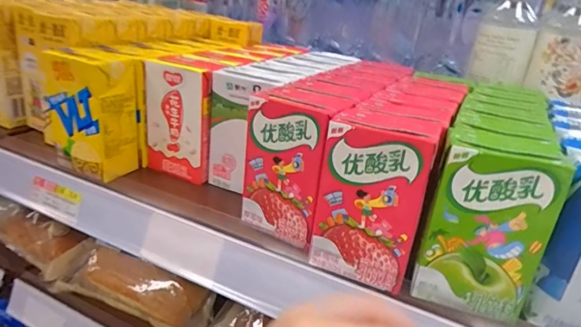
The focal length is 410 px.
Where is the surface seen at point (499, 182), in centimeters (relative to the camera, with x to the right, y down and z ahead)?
(11.7, 1.1, 23.2)

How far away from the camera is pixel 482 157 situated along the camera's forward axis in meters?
0.230

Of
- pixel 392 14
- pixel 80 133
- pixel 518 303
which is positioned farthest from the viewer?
pixel 392 14

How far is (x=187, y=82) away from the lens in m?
0.357

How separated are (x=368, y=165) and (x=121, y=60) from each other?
0.230 meters

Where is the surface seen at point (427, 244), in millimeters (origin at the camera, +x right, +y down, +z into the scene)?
(85, 50, 256)

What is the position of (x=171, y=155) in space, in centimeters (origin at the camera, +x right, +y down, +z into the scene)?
(-11.4, -0.8, 39.5)

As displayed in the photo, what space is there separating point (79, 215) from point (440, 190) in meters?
0.304

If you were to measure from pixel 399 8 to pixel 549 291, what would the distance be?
0.372 meters

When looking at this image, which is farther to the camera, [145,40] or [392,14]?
[392,14]

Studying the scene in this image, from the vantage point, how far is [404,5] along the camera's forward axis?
1.654 feet

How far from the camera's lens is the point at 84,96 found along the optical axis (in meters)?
0.350

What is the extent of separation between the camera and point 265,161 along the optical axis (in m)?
0.305

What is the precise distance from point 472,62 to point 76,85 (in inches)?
16.37

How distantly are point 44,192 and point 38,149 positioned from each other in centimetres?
4.9

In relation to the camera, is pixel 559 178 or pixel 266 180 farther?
pixel 266 180

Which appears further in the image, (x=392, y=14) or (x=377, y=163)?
(x=392, y=14)

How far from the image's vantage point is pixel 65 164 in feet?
1.257

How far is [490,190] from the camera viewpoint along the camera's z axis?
9.25 inches

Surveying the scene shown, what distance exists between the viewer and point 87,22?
15.75 inches

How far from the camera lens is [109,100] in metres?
0.347

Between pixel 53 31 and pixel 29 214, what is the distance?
9.36 inches

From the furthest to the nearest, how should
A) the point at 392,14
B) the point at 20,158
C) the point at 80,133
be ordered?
the point at 392,14, the point at 20,158, the point at 80,133
